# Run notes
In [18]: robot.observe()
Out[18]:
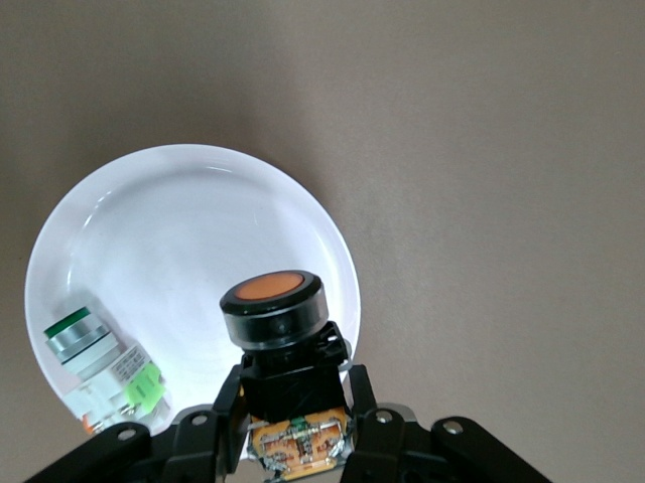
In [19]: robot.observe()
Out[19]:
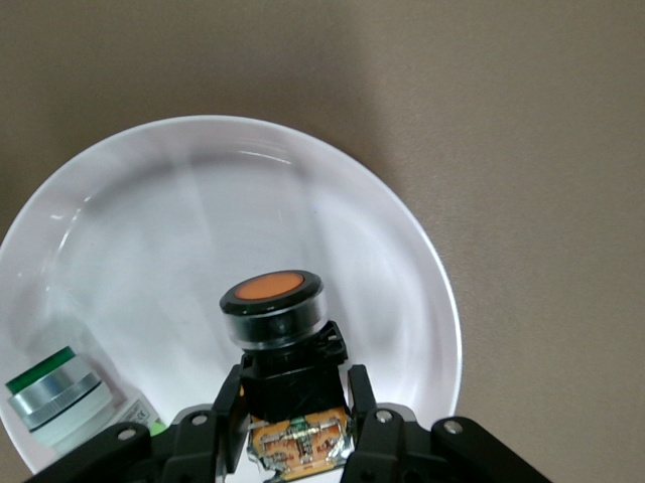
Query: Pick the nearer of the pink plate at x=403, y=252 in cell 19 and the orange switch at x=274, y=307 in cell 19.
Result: That's the orange switch.
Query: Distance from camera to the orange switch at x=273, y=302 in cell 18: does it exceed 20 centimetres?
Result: nope
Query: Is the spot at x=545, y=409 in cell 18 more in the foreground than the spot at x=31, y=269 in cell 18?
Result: nope
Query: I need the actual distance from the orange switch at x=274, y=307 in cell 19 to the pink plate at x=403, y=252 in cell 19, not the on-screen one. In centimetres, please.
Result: About 5.9 centimetres.
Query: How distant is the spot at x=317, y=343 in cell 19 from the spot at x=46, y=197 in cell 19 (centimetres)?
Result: ~11.2 centimetres
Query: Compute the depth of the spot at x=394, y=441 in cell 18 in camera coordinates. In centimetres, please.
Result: Roughly 10.3 centimetres from the viewpoint.
